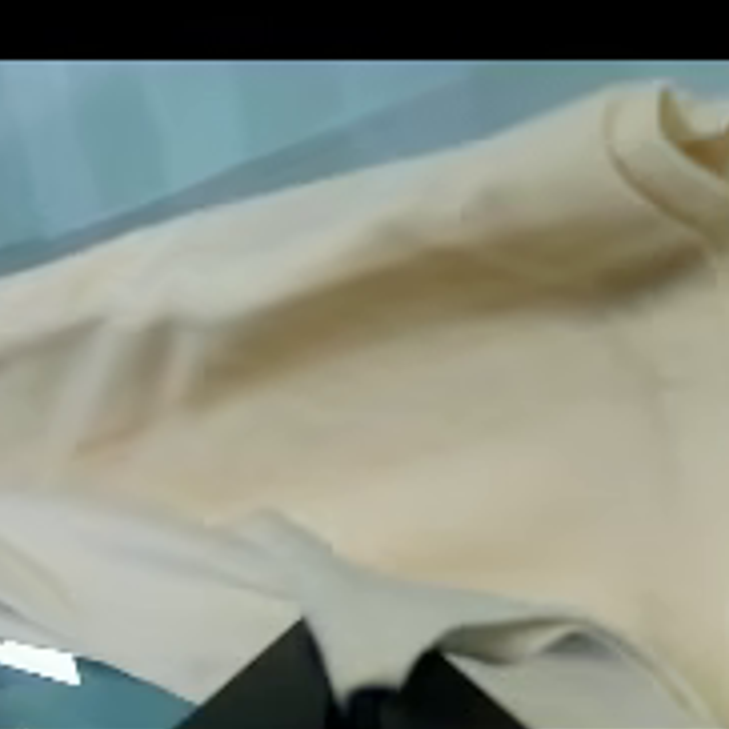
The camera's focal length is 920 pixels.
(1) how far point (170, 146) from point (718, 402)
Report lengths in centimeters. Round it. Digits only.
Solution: 19
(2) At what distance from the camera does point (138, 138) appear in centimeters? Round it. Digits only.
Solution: 31
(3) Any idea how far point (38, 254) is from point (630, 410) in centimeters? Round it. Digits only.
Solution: 25
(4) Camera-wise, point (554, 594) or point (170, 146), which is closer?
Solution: point (554, 594)
